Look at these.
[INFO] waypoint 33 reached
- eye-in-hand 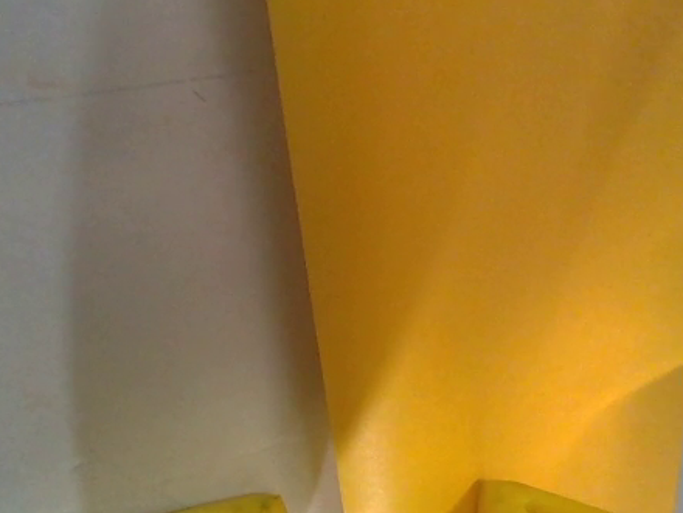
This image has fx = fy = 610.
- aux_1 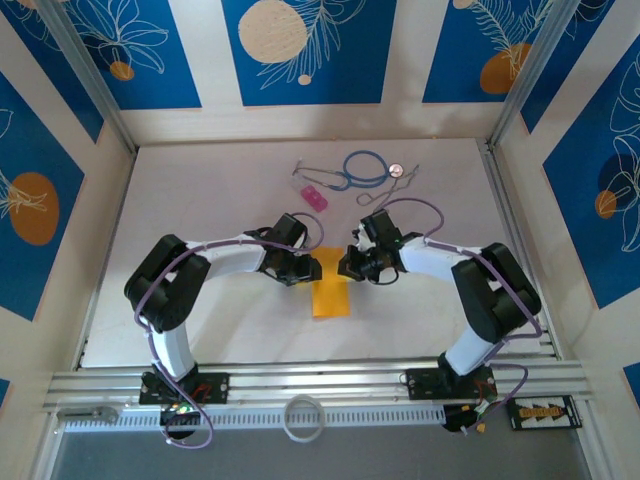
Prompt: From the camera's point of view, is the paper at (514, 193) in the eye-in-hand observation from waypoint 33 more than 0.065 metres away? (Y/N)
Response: Y.

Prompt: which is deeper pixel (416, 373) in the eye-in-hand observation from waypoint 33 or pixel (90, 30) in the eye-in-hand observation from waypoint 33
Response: Pixel (416, 373) in the eye-in-hand observation from waypoint 33.

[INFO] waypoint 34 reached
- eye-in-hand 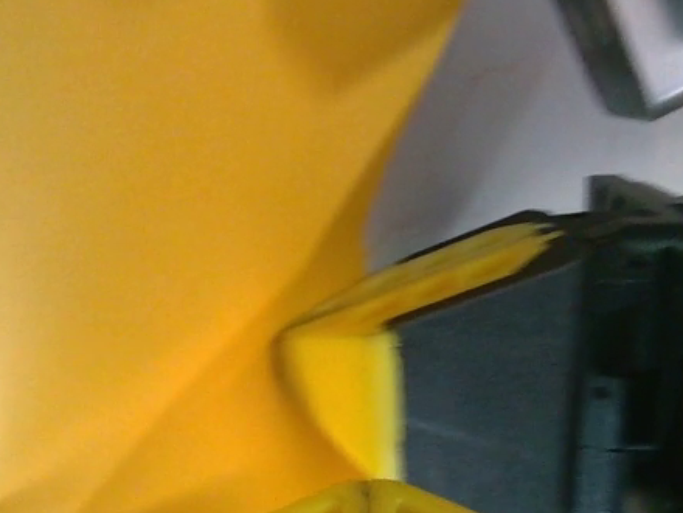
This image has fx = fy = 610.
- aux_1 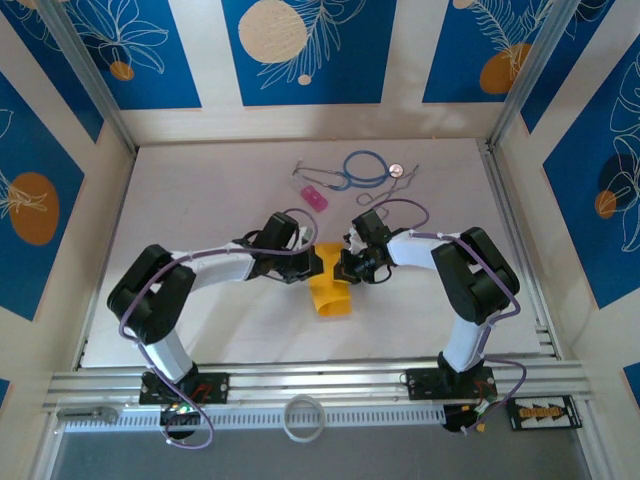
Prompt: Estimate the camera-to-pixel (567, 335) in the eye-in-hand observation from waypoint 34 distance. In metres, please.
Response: About 0.105 metres.

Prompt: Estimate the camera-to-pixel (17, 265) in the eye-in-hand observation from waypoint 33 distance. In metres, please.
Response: About 0.064 metres.

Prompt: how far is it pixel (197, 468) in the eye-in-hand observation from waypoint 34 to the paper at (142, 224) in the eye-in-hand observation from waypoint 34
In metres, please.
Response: About 0.055 metres.

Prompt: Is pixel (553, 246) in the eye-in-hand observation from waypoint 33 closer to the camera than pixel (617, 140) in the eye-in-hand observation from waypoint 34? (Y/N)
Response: Y.

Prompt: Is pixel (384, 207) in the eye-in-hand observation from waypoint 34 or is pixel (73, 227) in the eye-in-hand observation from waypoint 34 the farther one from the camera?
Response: Pixel (384, 207) in the eye-in-hand observation from waypoint 34.

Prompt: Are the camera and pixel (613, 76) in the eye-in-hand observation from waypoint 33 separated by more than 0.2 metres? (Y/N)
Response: N.

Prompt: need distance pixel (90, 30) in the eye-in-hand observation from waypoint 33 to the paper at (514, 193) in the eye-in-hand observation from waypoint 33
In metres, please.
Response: About 0.060 metres.

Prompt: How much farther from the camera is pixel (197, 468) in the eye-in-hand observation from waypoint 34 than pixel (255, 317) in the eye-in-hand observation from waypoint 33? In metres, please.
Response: 0.052 metres.

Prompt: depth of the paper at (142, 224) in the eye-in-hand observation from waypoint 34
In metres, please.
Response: About 0.113 metres.

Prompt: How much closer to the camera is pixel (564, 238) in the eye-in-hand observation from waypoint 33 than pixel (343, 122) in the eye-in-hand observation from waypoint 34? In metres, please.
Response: 0.044 metres.

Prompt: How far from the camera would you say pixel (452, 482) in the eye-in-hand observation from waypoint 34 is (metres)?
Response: About 0.115 metres.

